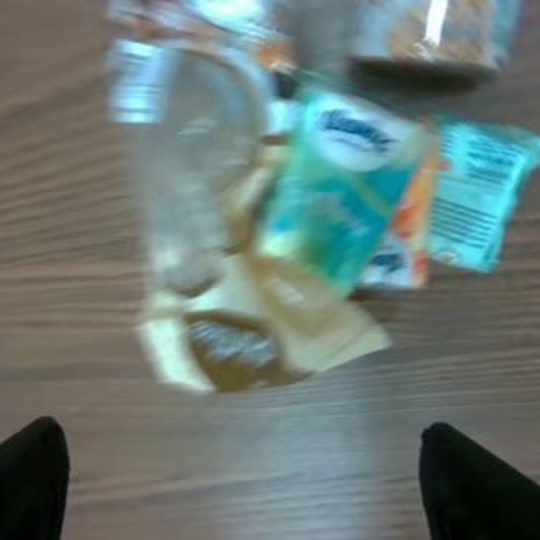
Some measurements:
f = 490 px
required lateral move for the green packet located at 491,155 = Right.
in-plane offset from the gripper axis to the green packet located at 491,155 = 10.6 cm to the right; 2.6 cm up.
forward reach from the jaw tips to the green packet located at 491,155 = 15.0 cm.
